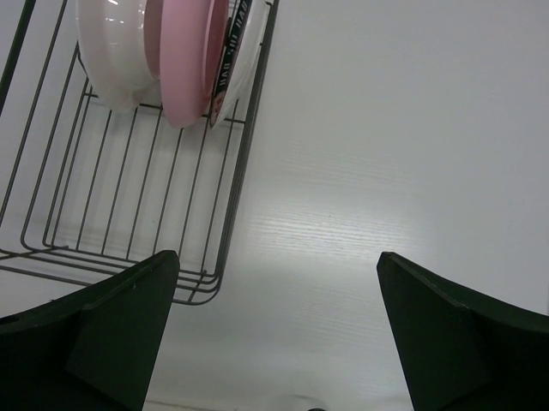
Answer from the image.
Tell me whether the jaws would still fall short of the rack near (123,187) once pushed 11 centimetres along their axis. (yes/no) yes
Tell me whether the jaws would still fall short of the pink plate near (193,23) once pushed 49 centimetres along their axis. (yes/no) no
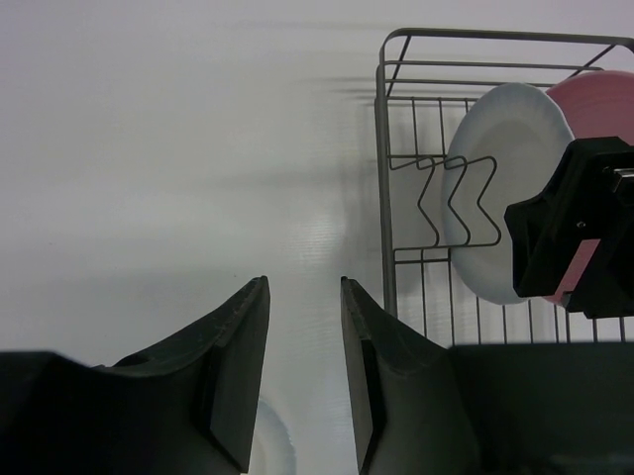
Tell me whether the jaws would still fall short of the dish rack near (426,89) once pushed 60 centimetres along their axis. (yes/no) no
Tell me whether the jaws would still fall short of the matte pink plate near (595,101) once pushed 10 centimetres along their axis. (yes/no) yes
